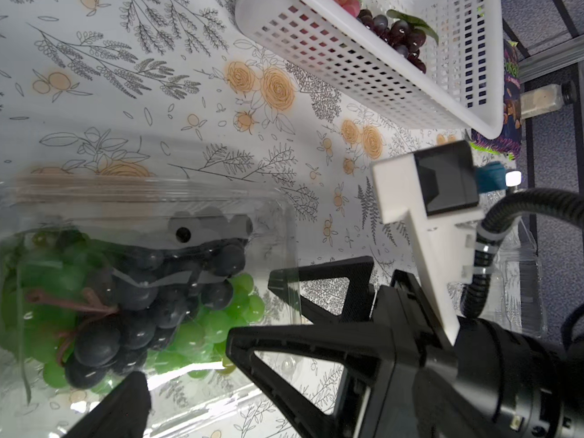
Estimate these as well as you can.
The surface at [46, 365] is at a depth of 0.149 m.
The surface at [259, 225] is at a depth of 0.275 m.
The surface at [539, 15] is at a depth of 0.628 m.
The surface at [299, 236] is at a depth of 0.303 m.
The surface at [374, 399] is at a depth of 0.123 m.
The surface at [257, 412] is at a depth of 0.261 m.
